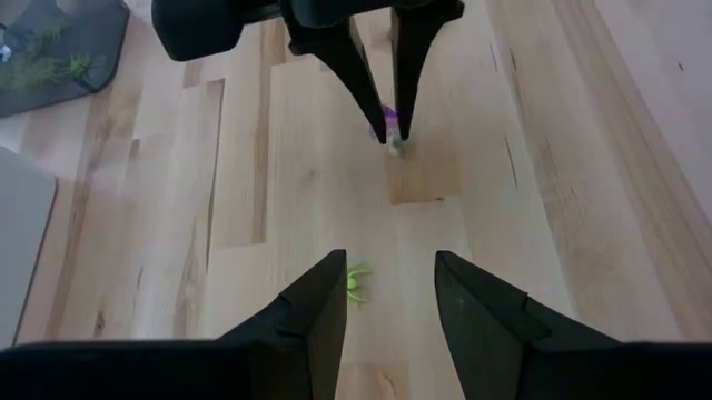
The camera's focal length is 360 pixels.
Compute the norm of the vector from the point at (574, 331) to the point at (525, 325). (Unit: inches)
Somewhere around 0.3 inches.
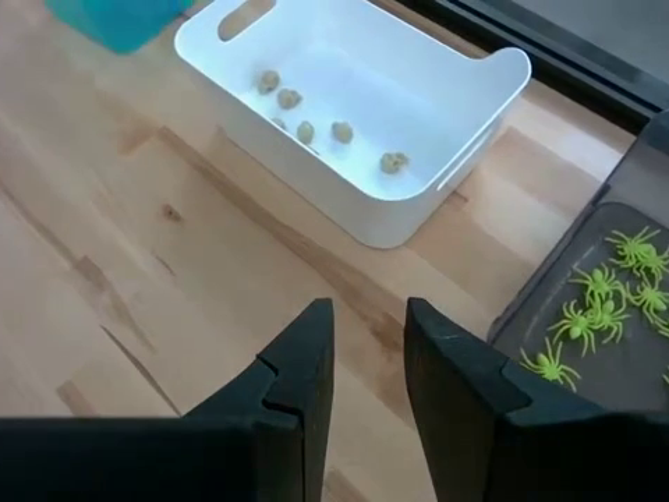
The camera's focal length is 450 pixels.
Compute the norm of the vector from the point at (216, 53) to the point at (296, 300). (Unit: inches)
Somewhere around 7.2 inches.
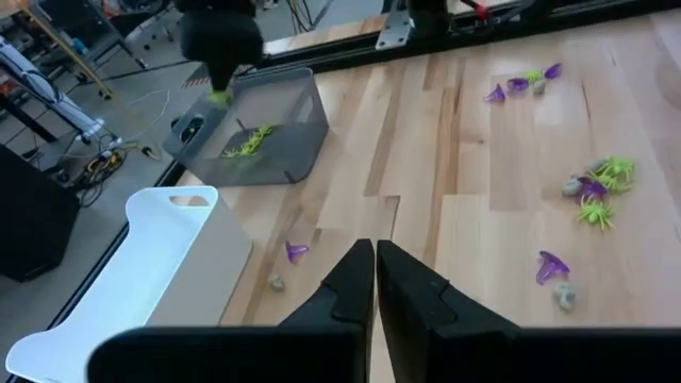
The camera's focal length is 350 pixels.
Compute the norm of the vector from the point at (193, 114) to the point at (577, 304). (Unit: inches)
Somewhere around 19.8 inches.
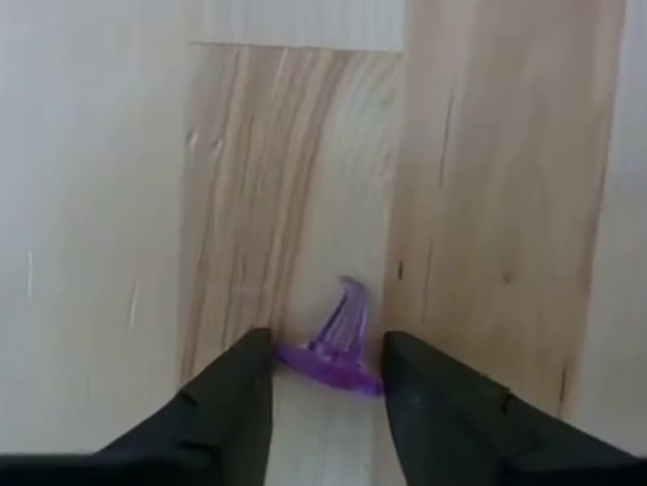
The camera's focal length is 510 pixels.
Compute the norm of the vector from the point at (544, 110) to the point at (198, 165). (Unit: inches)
Somewhere around 2.8 inches.
